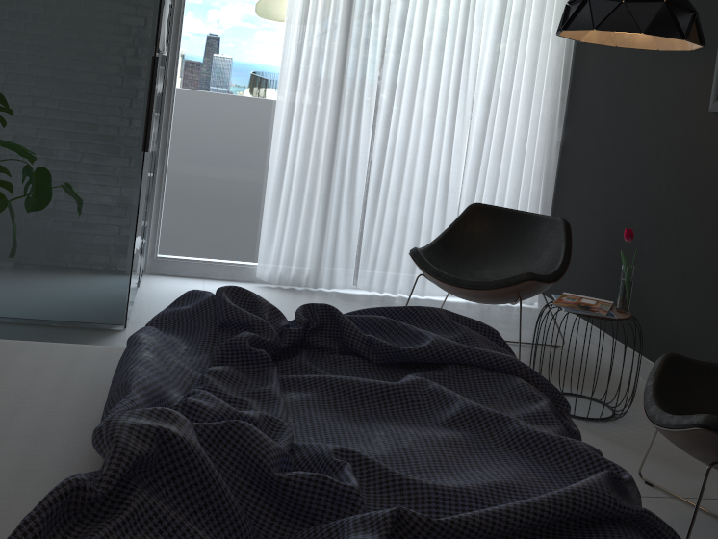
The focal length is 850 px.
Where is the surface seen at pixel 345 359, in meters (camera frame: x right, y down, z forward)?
(-0.03, 0.22, 2.11)

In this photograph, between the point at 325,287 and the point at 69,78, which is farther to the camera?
the point at 325,287

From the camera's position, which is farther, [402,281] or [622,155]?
[402,281]

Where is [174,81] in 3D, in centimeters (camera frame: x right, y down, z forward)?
(-109, -111, 496)

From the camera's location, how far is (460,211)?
538 cm

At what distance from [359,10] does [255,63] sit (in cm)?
71

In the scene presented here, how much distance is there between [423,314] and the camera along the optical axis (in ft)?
7.56

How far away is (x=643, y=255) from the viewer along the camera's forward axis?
4.34m

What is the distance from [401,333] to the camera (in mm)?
2168

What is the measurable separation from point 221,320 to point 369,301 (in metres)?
3.11

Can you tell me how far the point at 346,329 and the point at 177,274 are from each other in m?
3.26

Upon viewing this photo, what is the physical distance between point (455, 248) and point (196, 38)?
198 centimetres

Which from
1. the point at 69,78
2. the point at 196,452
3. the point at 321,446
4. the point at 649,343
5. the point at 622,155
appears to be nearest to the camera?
the point at 196,452

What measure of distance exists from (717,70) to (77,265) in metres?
3.02

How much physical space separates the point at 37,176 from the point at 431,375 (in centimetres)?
221

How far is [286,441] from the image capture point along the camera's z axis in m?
1.61

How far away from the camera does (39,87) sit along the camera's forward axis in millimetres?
3719

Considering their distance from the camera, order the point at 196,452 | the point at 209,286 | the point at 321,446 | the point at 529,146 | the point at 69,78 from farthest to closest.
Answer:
the point at 529,146 > the point at 209,286 > the point at 69,78 > the point at 321,446 > the point at 196,452

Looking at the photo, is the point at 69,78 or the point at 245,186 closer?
the point at 69,78

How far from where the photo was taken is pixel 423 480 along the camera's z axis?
59.5 inches

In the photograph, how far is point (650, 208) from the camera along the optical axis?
430cm

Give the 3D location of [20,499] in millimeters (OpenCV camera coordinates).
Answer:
(-570, 383, 1504)

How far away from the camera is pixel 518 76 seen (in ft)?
17.3
